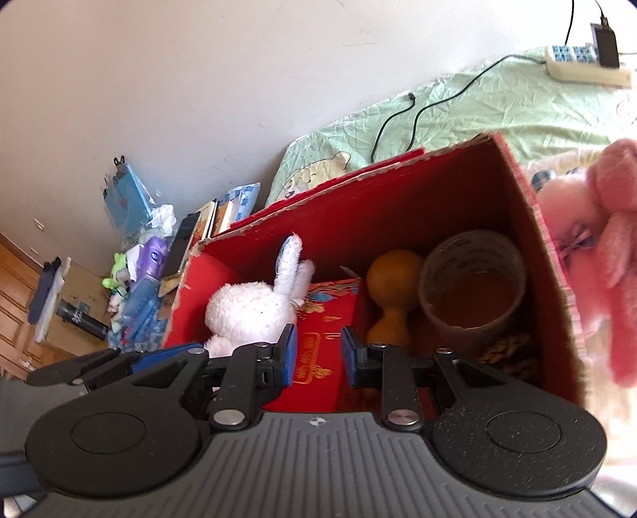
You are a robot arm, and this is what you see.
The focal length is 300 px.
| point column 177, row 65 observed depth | 19.1 in |
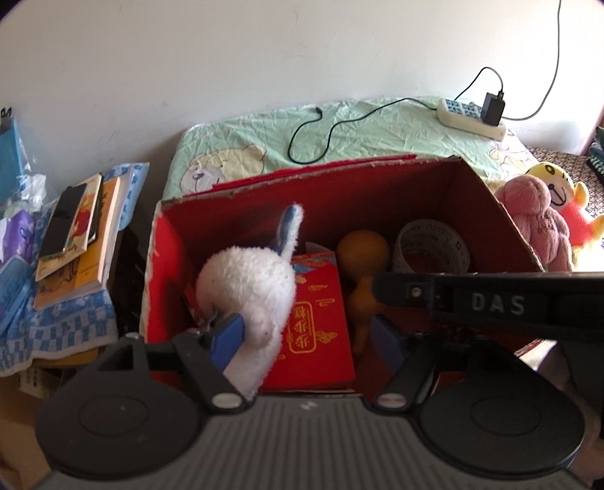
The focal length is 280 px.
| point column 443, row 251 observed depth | 11.7 in |
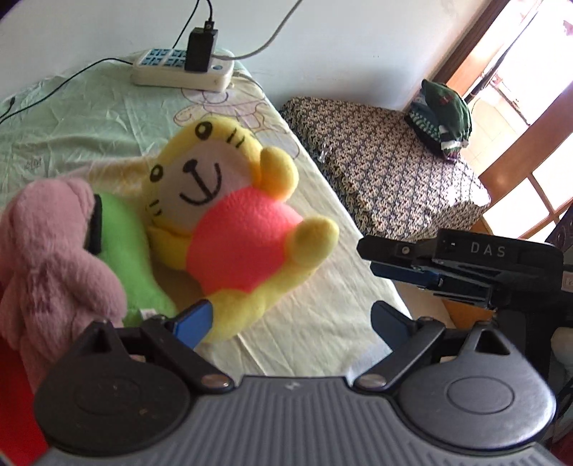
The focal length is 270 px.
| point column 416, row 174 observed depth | 27.5 in |
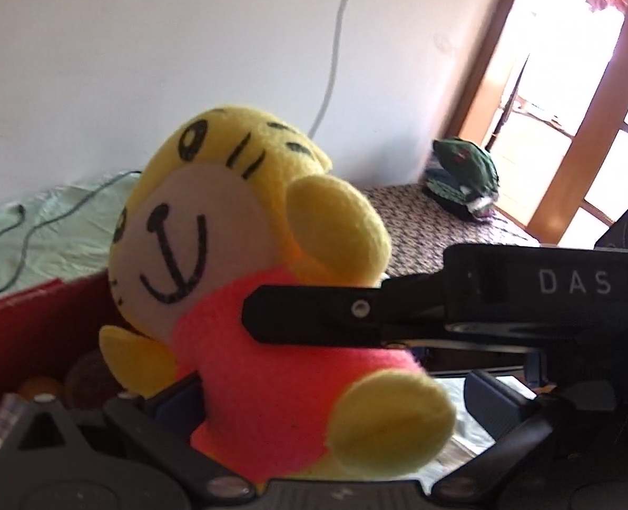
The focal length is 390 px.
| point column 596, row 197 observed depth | 47.2 in |
